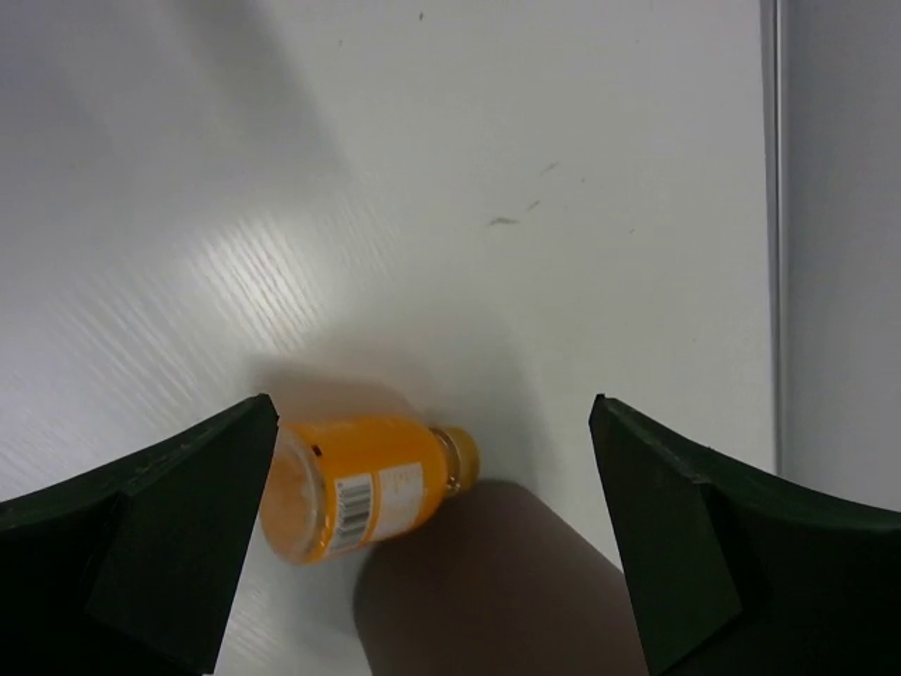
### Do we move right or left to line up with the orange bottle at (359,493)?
Left

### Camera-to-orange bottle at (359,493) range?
9.5 inches

